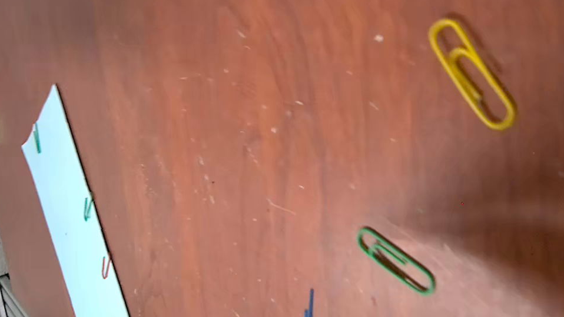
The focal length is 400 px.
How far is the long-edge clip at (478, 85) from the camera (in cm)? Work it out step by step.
Physical size ≈ 3.0 cm
Opposite edges: (435, 22), (507, 127)
Size in the image = √((507 − 435)² + (127 − 22)²) = 127 px
Distance from the camera = focal length × physical size / size in the image = 400 × 3.0 / 127 = 9.4 cm
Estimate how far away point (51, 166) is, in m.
0.349
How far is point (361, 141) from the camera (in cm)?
12.2
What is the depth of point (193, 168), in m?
0.193
